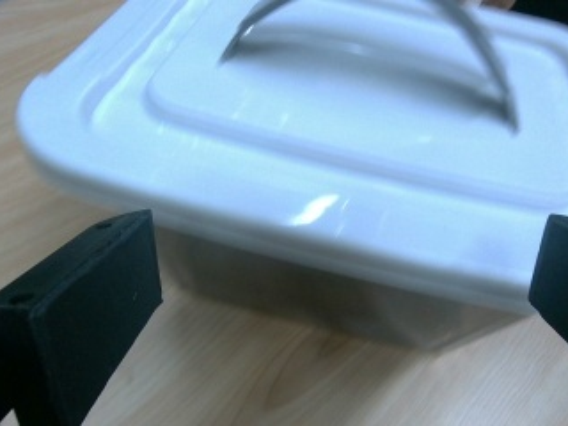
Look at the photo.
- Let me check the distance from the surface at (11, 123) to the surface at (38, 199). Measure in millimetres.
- about 87 mm
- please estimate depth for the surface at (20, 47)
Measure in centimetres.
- about 37.5 cm
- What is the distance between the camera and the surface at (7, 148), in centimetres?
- about 30.2 cm
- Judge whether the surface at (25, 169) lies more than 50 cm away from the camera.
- no
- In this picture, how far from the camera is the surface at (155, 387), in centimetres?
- about 21.0 cm
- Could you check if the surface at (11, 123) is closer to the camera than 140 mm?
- no
